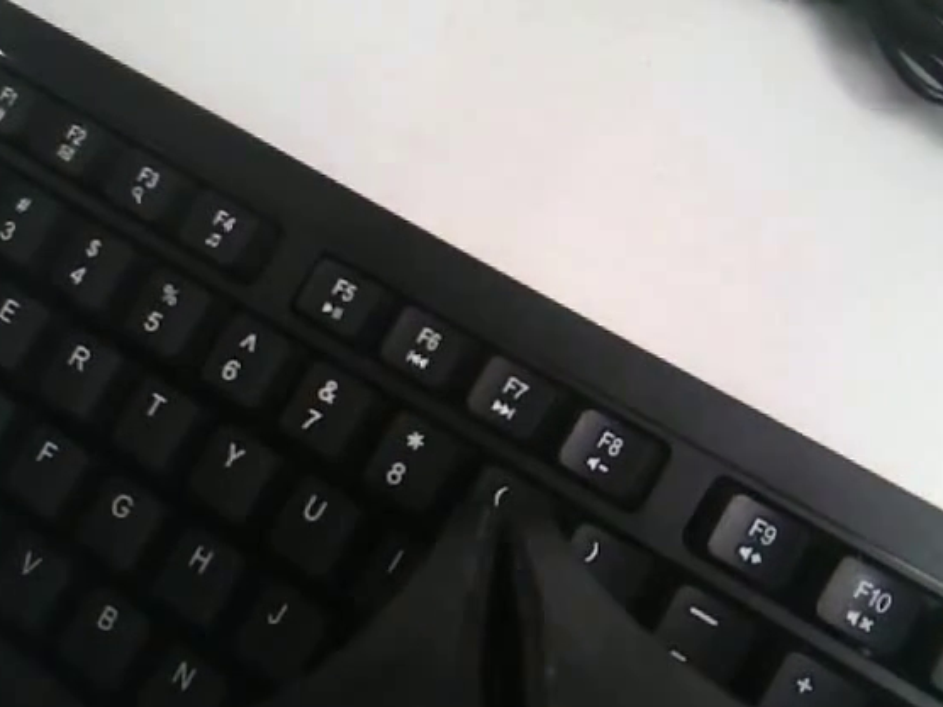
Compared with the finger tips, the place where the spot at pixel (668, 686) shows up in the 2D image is lower.
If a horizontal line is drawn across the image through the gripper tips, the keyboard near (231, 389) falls above it.
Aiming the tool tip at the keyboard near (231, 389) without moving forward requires 5cm to the left and 2cm up.
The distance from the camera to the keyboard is 16cm.
